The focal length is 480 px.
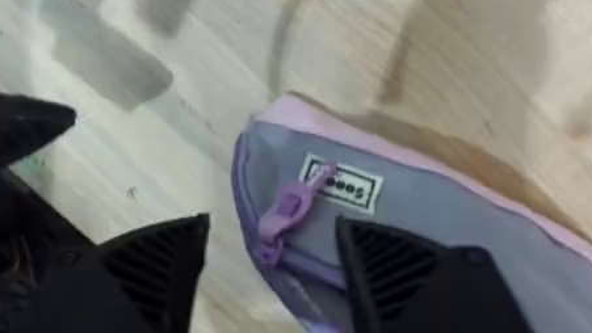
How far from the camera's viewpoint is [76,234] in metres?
0.366

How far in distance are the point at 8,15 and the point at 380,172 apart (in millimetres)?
263

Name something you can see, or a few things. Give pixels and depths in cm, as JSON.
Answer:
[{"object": "bag", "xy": [471, 220], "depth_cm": 23.9}]

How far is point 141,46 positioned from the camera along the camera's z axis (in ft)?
0.968

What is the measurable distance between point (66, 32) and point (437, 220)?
0.254m

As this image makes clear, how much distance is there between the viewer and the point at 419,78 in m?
0.261

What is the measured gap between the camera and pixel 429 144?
0.273 metres

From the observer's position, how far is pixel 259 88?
0.286 metres

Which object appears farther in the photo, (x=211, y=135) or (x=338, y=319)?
(x=211, y=135)

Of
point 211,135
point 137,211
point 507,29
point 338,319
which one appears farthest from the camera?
point 137,211

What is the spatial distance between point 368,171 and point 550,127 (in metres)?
0.098

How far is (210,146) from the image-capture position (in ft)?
1.015

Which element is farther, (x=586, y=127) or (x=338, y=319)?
(x=586, y=127)

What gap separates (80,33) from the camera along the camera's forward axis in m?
0.302

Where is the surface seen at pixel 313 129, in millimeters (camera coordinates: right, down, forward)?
(9, -19, 253)

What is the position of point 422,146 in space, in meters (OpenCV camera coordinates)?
(0.070, -0.011, 0.274)

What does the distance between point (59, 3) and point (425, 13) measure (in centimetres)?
22.1

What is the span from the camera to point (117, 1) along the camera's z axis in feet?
0.944
